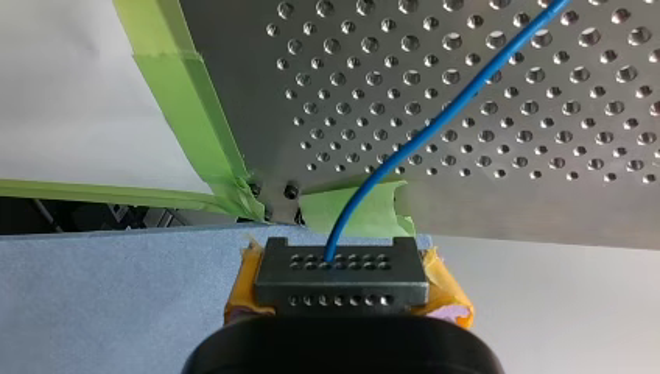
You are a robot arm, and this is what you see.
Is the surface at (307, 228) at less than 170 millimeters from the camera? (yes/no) No
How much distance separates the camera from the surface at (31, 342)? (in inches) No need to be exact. Approximately 20 inches
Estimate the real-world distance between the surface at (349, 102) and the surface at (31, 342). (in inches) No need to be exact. Approximately 18 inches
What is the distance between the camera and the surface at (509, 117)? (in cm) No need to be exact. Approximately 26 centimeters
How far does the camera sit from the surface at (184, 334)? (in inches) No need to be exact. Approximately 19 inches
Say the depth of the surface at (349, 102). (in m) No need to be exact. Approximately 0.27 meters
